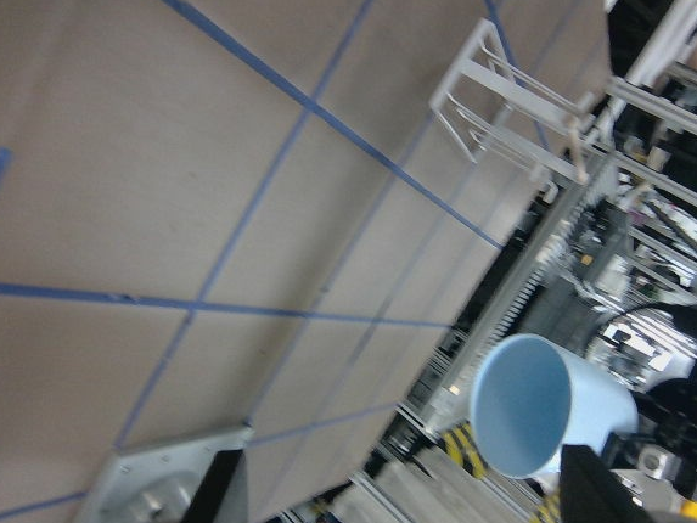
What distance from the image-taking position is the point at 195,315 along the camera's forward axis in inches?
24.09

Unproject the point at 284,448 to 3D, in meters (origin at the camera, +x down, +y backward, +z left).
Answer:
(0.343, -1.037, 0.118)

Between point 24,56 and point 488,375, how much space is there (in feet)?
1.236

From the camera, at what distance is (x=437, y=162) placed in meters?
0.847

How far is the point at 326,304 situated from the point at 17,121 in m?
0.539

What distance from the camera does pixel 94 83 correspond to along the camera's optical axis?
0.379 metres

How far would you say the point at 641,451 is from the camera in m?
0.367

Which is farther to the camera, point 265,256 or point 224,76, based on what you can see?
point 265,256

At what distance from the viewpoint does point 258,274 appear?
659 mm

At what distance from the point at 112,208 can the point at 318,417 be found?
0.738 meters

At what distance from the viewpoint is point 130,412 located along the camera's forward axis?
0.623m

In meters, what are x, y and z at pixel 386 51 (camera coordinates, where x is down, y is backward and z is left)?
(-0.224, -0.601, -0.040)

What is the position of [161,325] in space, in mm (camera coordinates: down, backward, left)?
(65, -579, 191)

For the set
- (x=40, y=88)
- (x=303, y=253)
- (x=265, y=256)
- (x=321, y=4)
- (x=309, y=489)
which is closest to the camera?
(x=40, y=88)

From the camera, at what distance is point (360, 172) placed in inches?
27.60

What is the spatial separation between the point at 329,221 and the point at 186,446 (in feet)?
1.117

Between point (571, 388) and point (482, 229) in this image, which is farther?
point (482, 229)

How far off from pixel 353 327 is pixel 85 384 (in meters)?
0.502

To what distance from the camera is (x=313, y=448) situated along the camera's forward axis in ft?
3.814

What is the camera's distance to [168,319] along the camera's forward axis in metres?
0.582

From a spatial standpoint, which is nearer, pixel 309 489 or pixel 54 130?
pixel 54 130

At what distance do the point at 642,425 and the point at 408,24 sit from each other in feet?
1.475

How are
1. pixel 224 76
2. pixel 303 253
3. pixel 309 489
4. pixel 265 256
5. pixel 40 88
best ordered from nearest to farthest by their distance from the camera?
pixel 40 88
pixel 224 76
pixel 265 256
pixel 303 253
pixel 309 489
